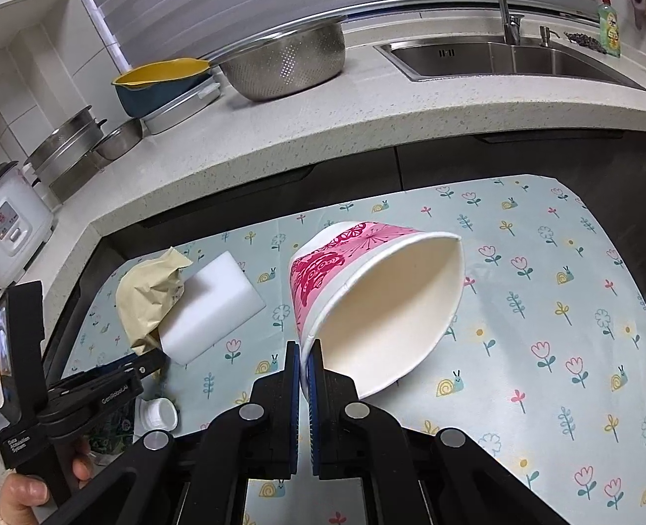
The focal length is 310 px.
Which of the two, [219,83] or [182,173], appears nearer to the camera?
[182,173]

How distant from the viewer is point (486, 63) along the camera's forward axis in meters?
0.613

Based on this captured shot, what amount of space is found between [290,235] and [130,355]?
20.6cm

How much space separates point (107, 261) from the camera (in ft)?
1.497

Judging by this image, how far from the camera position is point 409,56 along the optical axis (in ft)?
2.102

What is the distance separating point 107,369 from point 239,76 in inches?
19.48

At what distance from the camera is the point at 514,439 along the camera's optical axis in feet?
0.451

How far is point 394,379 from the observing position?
0.152 meters

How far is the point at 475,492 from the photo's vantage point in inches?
1.86

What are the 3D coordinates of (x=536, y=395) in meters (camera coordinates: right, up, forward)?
(0.141, -0.083, 0.150)

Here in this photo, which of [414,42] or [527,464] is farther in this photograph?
[414,42]

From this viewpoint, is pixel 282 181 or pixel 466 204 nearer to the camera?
pixel 466 204

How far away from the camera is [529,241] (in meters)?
0.229

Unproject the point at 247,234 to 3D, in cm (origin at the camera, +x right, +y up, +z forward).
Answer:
(-9.0, 3.3, 35.6)

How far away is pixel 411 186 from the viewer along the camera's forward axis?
39.3cm

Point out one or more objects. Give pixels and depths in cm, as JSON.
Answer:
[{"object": "speckled stone kitchen counter", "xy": [302, 126], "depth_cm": 35.3}, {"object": "pink-and-white paper cup", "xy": [377, 305], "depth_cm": 16.6}, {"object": "low desk", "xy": [550, 290], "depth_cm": 19.3}]

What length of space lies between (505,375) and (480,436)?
4.4 cm

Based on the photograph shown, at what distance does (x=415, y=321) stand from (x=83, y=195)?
0.812m
